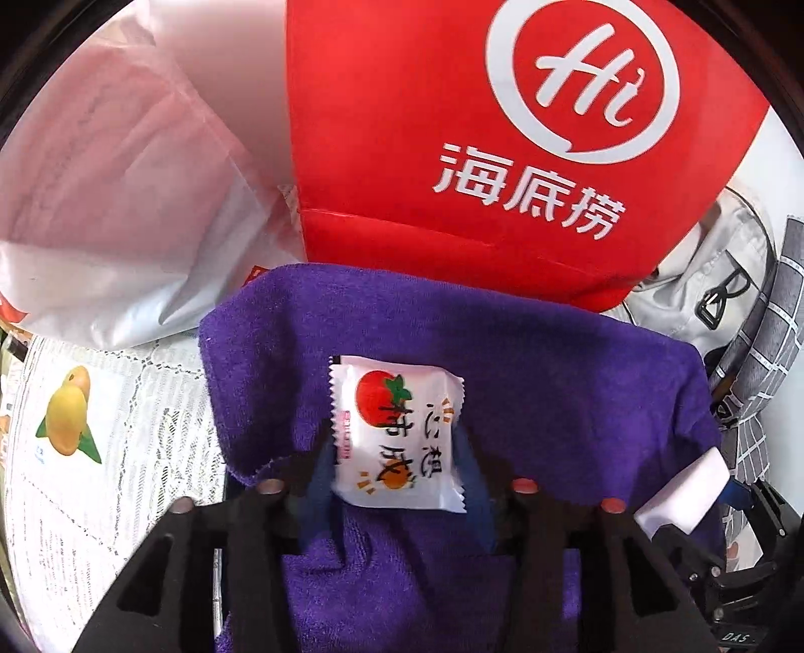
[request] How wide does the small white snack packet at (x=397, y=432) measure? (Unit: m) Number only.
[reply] 0.045
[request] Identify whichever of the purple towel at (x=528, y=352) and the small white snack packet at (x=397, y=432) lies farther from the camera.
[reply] purple towel
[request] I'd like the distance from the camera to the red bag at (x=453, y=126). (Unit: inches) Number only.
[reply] 3.7
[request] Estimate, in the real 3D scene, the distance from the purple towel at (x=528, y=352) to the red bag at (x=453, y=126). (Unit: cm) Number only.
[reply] 12.8
